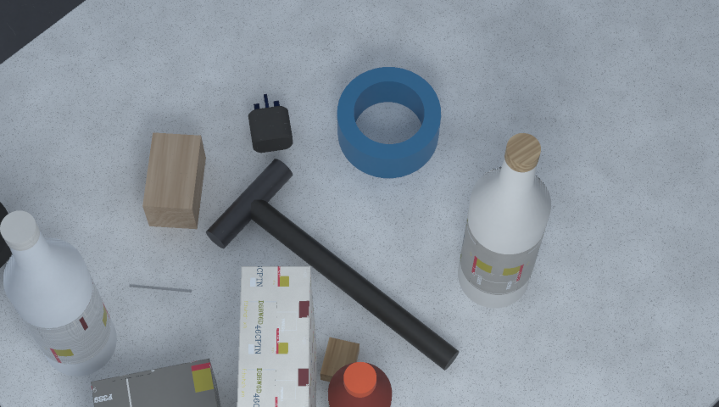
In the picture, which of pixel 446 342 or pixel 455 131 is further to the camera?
pixel 455 131

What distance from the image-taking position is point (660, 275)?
153.1 centimetres

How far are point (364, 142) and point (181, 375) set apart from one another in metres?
0.32

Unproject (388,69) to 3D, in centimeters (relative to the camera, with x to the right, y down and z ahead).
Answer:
(3.2, -14.6, 157.6)

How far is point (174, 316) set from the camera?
59.48 inches

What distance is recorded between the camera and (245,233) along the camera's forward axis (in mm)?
1549

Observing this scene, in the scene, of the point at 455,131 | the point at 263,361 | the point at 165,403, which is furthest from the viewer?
the point at 455,131

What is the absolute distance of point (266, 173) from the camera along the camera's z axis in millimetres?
1550

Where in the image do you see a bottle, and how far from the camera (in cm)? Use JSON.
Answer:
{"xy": [56, 298], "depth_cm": 130.5}

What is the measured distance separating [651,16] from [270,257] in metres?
0.52

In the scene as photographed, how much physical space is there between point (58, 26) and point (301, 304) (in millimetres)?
561

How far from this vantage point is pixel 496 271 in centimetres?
142.1

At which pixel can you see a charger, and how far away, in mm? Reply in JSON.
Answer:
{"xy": [270, 127], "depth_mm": 1562}

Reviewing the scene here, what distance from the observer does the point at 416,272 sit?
1531mm

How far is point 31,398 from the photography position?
4.838ft

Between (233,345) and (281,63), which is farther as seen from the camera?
(281,63)

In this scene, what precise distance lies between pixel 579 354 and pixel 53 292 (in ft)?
1.78

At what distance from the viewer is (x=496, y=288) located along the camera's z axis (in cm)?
146.2

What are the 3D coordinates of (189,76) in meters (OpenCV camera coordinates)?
(-0.191, -0.142, 1.626)
